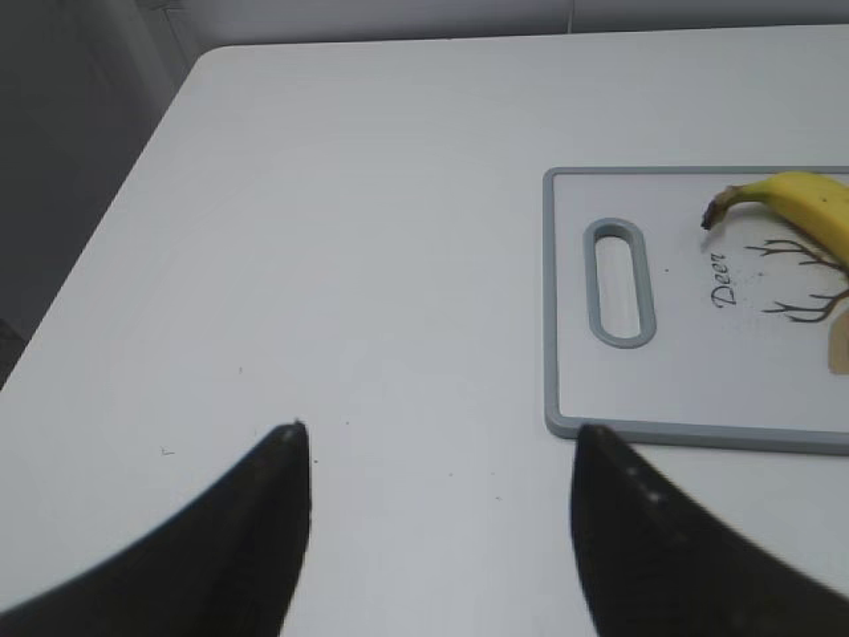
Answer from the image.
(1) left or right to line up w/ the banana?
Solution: right
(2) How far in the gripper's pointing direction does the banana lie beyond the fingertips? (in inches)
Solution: about 12.5 inches
